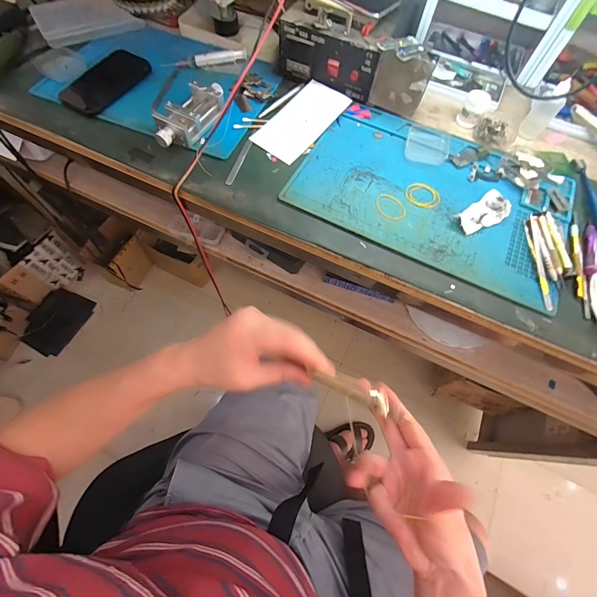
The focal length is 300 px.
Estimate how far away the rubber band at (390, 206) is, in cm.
42.4
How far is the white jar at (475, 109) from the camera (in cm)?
50.1
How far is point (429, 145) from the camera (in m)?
0.46
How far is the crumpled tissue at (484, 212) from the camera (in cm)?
41.8
